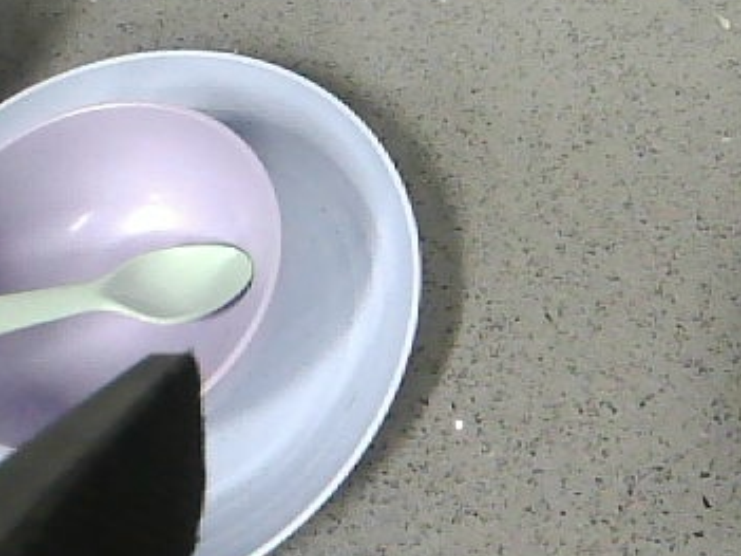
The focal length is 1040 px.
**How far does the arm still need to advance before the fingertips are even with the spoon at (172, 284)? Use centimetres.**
Approx. 26.1 cm

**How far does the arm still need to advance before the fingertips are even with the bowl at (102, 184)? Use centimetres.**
Approx. 29.9 cm

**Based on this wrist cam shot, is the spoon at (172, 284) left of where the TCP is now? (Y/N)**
Y

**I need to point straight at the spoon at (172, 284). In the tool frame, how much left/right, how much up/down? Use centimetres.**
Left 13.2 cm, down 11.5 cm

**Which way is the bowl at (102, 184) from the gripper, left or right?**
Left

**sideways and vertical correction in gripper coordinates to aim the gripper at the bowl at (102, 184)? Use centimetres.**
Left 16.9 cm, down 8.8 cm

